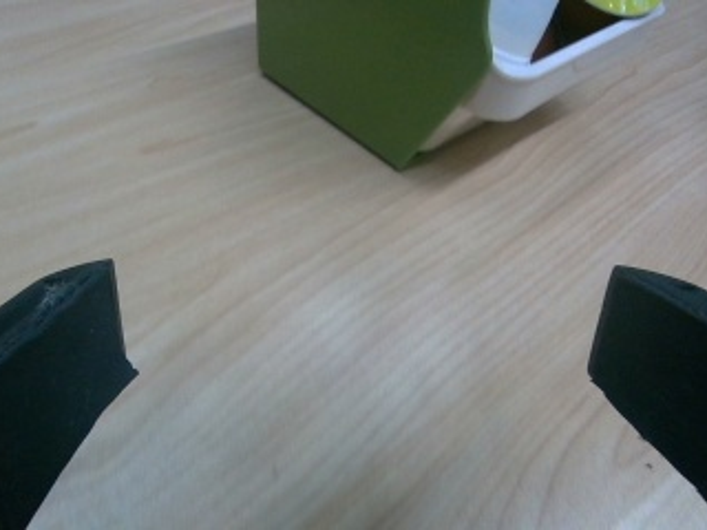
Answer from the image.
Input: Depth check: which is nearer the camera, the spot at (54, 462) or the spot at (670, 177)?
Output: spot at (54, 462)
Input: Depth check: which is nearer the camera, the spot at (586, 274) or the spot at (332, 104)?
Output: spot at (586, 274)
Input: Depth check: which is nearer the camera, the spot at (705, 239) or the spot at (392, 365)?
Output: spot at (392, 365)
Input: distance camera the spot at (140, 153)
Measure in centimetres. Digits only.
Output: 22.5
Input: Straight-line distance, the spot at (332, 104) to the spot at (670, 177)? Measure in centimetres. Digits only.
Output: 17.7
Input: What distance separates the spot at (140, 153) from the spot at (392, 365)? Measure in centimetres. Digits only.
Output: 15.8
